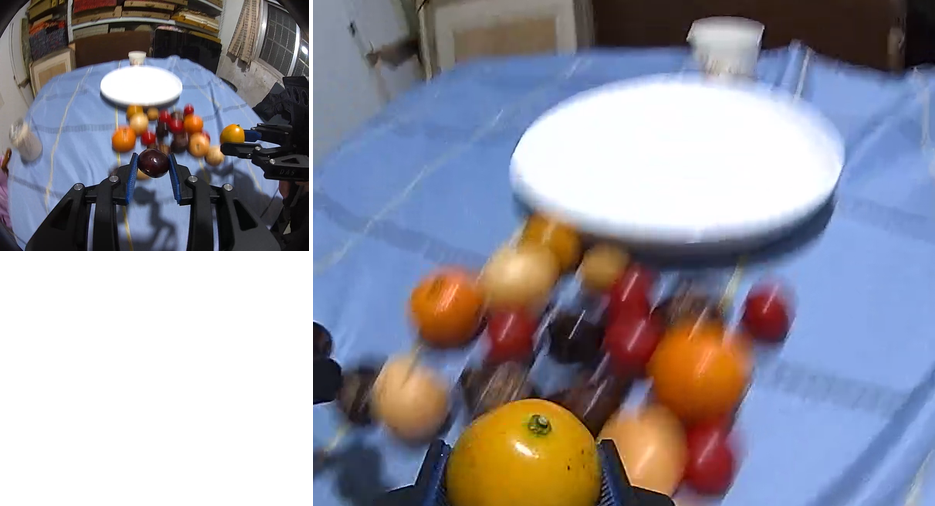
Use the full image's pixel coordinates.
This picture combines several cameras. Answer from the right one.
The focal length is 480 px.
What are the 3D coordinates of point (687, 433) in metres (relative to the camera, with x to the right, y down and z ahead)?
(0.029, 0.076, 0.194)

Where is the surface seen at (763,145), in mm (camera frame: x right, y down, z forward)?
(125, -97, 404)

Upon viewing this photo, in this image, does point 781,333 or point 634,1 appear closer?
point 781,333

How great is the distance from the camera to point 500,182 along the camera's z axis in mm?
412

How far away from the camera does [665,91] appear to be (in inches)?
18.08

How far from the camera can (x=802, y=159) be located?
0.364m

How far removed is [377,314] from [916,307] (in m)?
0.367

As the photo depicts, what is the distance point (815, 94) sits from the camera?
19.70 inches

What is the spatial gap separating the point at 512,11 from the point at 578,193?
1.221 meters

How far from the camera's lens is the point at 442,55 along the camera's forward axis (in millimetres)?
1461

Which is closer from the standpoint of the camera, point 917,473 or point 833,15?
point 917,473

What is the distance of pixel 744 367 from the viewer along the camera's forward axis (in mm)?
204

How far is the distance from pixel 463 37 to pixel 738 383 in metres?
1.546

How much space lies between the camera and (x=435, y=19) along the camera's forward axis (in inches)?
55.55

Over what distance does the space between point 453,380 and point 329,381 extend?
0.382 ft

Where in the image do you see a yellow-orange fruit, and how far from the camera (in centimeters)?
[522,475], 9.1 centimeters

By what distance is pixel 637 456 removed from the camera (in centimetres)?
17.6
